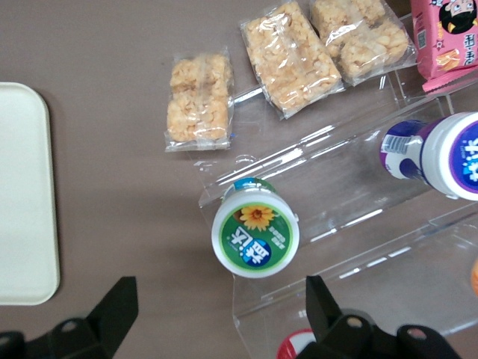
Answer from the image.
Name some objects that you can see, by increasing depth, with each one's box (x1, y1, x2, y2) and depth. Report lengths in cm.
pink snack bag: [411, 0, 478, 92], 25.9 cm
wrapped rice cracker snack: [311, 0, 416, 85], 27.7 cm
wrapped rice cracker snack: [165, 50, 234, 152], 28.4 cm
wrapped rice cracker snack: [240, 1, 344, 118], 29.1 cm
clear plastic tray: [190, 67, 478, 359], 33.8 cm
white plastic tray: [0, 82, 60, 305], 35.6 cm

